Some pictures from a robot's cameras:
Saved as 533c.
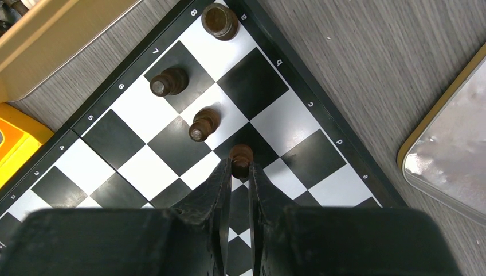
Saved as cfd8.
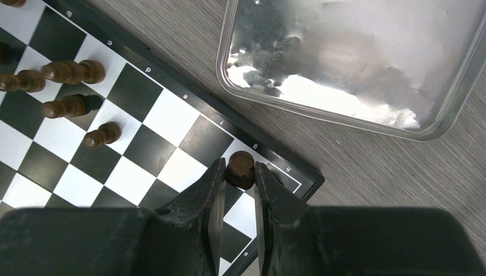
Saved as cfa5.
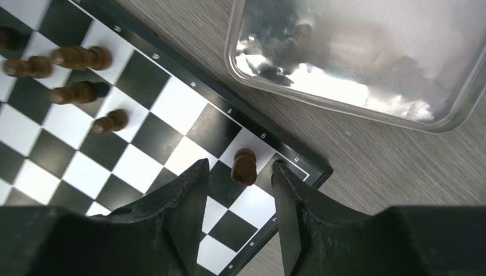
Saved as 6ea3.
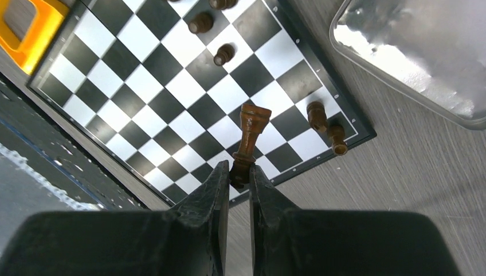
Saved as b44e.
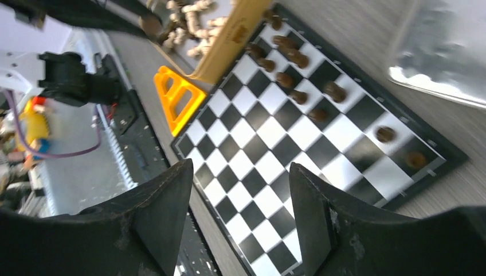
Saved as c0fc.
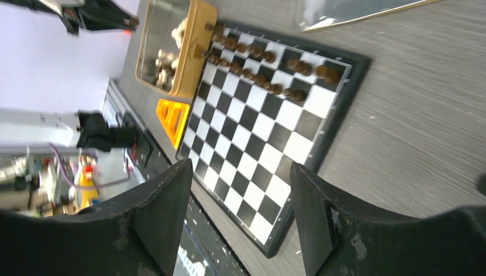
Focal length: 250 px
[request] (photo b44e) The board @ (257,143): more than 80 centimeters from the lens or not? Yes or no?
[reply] no
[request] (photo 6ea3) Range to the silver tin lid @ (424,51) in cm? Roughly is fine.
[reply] approx. 21 centimeters
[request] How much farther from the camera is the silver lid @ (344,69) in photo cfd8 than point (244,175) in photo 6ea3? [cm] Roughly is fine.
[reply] 5 centimeters
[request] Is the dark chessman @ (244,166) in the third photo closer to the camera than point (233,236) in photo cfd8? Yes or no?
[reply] yes
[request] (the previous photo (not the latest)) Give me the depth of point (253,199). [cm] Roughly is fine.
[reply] approx. 34 centimeters
